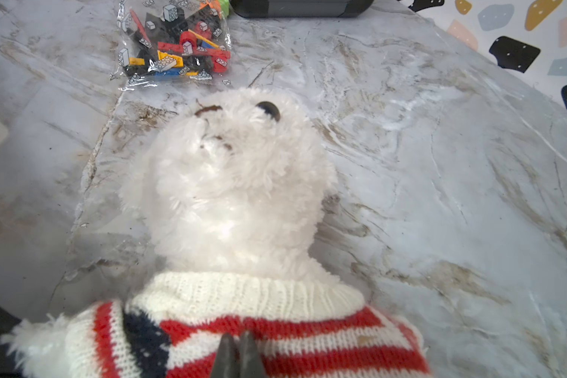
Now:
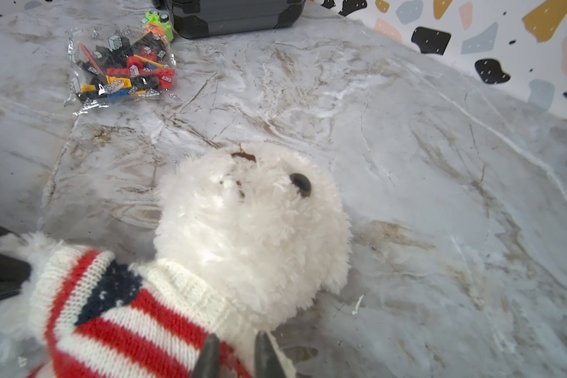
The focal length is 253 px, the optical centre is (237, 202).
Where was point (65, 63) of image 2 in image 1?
[110, 28]
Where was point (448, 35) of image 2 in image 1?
[537, 51]
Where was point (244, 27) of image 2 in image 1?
[306, 12]
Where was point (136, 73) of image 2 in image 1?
[190, 51]
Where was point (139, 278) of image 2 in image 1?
moved
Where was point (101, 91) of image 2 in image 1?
[151, 68]
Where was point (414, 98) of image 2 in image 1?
[492, 121]
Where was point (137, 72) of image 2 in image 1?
[190, 50]
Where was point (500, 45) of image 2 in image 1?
out of view
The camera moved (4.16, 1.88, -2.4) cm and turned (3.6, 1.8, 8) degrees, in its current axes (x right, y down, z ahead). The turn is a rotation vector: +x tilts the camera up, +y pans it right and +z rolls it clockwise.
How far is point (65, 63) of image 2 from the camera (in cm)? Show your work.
Match in image 1: (110, 28)
Lens distortion: small, but non-square pixels can throw off triangulation
Estimated depth ≈ 34.3 cm
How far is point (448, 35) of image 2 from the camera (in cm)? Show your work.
Match in image 1: (537, 51)
Lens distortion: small, but non-square pixels can throw off triangulation
Estimated depth ≈ 40.4 cm
